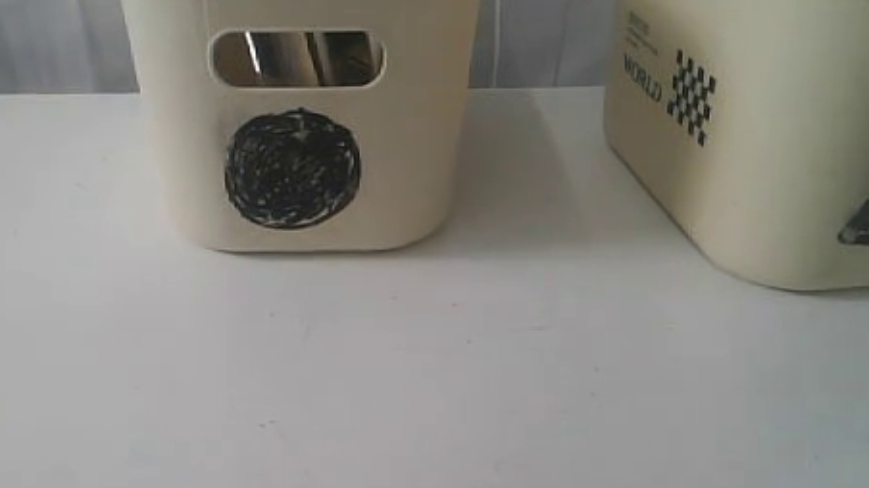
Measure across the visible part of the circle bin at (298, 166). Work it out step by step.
True size: about 15.5 cm
Opposite edges: (145, 107), (464, 107)
Size in the image = 464 - 145 = 319 px
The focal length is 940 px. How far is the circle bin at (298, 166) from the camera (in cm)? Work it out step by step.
Depth = focal length * true size / size in the image = 940 * 15.5 / 319 = 45.7 cm
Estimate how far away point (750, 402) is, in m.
0.396
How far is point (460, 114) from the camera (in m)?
0.475
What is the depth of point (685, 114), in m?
0.483
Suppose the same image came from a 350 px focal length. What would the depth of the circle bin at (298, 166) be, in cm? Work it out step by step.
Depth = focal length * true size / size in the image = 350 * 15.5 / 319 = 17.0 cm
